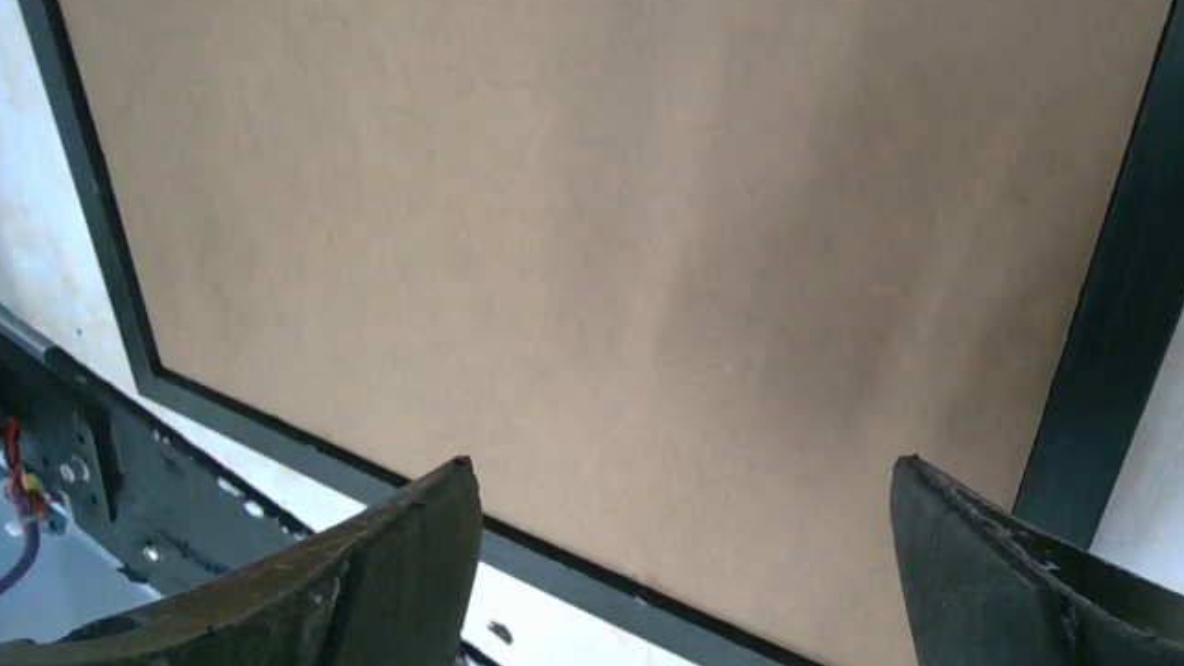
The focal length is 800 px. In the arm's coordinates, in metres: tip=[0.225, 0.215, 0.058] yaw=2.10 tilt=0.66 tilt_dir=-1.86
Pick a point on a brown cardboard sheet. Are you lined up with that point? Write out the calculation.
Brown cardboard sheet: pixel (611, 194)
Going straight down, the gripper lands at: (782, 380)
Offset right in the picture: about -0.045 m
Offset up in the picture: about 0.039 m
Picture right, in the arm's axes = (cos(yaw), sin(yaw)) = (cos(2.10), sin(2.10)) = (-0.505, 0.863)
Picture up, in the arm's axes = (-sin(yaw), cos(yaw)) = (-0.863, -0.505)
Move = offset right * picture right + offset up * picture up = -0.045 * (-0.505, 0.863) + 0.039 * (-0.863, -0.505) = (-0.011, -0.059) m
Goal = tip + move = (0.225, 0.215) + (-0.011, -0.059) = (0.214, 0.156) m
Length of the move = sqrt((-0.011)^2 + (-0.059)^2) = 0.060 m
Lined up (within 0.02 m)? 0.060 >= 0.02, so no
